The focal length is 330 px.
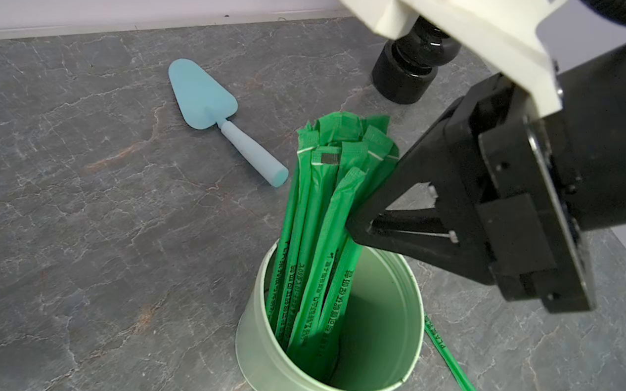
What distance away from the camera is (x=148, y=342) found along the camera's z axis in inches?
11.21

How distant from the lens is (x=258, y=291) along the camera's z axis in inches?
7.38

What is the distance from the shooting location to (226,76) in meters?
0.47

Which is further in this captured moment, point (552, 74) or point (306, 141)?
point (306, 141)

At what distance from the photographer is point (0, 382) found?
240 millimetres

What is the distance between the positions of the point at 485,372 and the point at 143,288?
0.38 meters

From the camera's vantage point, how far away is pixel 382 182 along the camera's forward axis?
156 mm

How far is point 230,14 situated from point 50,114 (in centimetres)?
30.0

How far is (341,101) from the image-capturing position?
20.43 inches

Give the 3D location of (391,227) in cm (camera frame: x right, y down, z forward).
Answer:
(3.7, 1.5, 16.3)

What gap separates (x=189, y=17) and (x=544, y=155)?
0.53 metres

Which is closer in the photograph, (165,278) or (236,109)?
(165,278)

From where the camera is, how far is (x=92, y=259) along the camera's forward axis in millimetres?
306

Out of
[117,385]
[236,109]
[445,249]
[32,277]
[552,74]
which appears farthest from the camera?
[236,109]

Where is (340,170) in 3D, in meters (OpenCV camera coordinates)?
(0.013, -0.010, 0.164)

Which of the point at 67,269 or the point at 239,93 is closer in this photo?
the point at 67,269

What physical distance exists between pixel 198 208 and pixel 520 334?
411 mm

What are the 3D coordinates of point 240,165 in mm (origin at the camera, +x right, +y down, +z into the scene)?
(-90, -32, 409)

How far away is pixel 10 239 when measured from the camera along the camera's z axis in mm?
294

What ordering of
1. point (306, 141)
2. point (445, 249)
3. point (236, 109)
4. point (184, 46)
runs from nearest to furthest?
point (445, 249), point (306, 141), point (236, 109), point (184, 46)

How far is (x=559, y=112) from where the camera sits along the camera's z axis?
11.4 centimetres

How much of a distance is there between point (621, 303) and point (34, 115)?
79.0cm

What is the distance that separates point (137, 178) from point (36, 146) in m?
0.11
